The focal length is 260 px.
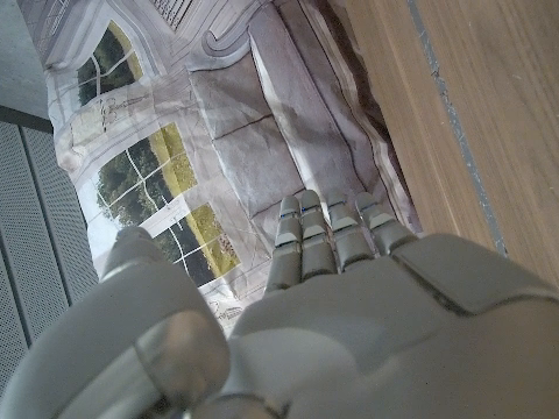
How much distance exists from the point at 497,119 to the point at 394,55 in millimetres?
234

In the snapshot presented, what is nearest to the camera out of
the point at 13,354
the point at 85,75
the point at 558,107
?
the point at 558,107

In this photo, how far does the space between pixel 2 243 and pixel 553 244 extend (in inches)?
66.46

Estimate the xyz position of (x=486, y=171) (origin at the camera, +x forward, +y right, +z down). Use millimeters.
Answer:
(261, 219, -37)

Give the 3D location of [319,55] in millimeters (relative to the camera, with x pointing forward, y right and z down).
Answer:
(565, 89, -307)

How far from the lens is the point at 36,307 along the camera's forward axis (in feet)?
3.866

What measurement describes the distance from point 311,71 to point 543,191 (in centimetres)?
47.7

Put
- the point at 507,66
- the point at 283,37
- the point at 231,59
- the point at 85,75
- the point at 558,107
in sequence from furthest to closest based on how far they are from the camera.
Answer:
the point at 85,75
the point at 231,59
the point at 283,37
the point at 507,66
the point at 558,107

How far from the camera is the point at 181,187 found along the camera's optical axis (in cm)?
58.7

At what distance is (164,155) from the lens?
1.983ft

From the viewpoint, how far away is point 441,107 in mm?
310

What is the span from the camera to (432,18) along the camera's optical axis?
0.900 feet

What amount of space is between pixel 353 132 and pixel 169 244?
492 mm

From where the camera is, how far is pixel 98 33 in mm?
742

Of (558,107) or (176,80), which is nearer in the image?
(558,107)

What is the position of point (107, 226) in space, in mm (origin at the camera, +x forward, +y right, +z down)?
(675, -427, 40)

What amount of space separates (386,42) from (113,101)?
64.4 centimetres

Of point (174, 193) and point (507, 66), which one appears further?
point (174, 193)

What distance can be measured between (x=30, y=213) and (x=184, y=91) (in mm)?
1176

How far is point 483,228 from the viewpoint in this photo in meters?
0.299

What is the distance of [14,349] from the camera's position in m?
1.074

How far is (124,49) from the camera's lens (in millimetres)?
736

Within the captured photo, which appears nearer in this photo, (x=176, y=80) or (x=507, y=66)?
(x=507, y=66)
